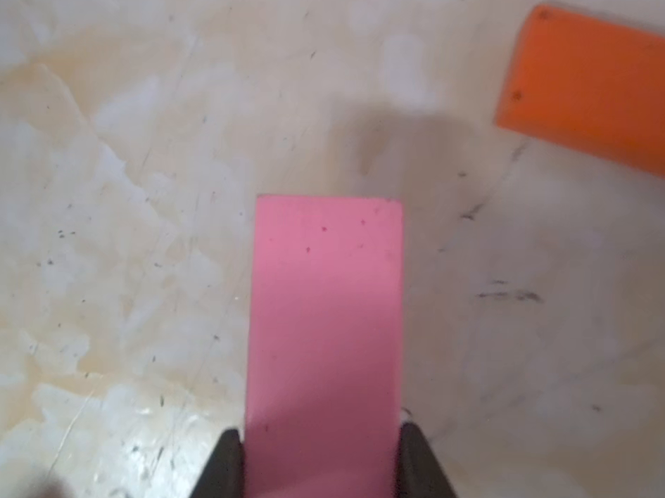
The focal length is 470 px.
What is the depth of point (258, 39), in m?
0.151
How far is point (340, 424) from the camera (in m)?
0.085
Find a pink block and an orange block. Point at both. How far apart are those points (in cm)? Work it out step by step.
Pink block: at (325, 319), depth ≈ 8.8 cm
Orange block: at (644, 100), depth ≈ 11.7 cm
Offset in the image plane ≈ 9.1 cm
Depth offset = 11.7 - 8.8 = 2.9 cm
Distance = √(offset in the image plane² + depth offset²) = √(9.1² + 2.9²) = 9.6 cm
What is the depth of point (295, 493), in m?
0.085
